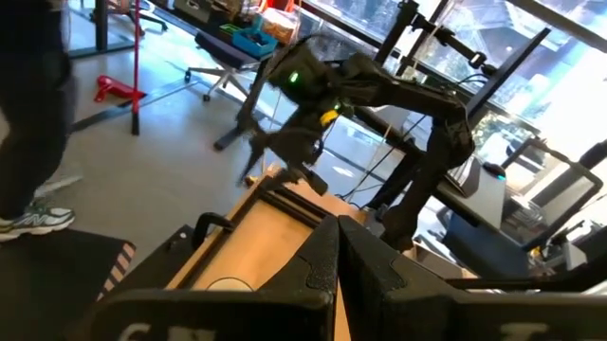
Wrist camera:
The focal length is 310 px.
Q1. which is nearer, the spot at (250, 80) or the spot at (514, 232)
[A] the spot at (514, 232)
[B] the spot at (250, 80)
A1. [A]

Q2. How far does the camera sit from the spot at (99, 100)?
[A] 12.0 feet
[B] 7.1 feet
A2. [B]

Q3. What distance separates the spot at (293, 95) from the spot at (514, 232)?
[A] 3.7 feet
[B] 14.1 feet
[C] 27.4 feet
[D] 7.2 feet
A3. [D]

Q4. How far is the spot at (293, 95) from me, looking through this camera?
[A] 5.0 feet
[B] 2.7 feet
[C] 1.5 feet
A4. [C]

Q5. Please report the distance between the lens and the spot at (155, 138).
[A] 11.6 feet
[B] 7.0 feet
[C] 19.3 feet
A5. [B]

